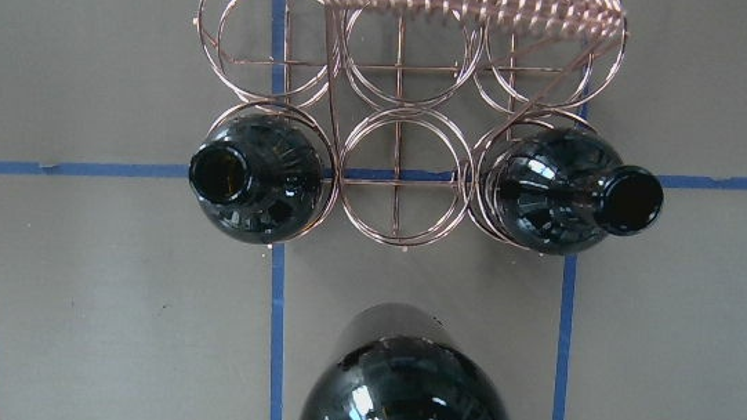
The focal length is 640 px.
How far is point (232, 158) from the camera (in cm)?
25.6
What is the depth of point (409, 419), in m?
0.18
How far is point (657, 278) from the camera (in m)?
0.53
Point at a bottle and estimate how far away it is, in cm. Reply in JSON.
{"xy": [256, 172], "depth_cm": 26.3}
